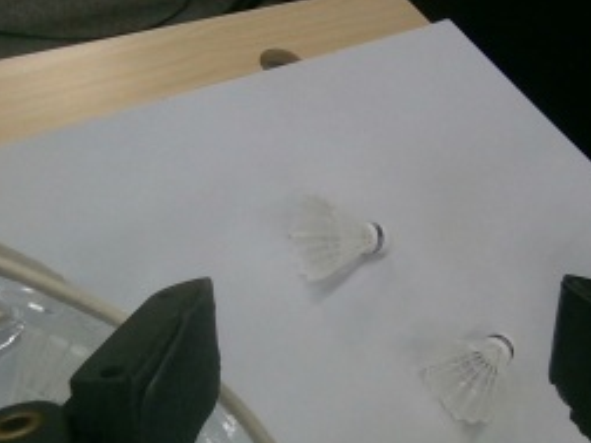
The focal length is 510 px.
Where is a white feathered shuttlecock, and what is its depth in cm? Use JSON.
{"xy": [465, 378], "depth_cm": 40.1}
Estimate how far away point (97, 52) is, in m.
0.459
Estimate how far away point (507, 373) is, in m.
0.416
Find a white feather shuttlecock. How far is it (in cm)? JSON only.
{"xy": [336, 237], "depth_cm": 39.7}
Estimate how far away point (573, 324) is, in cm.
9.1
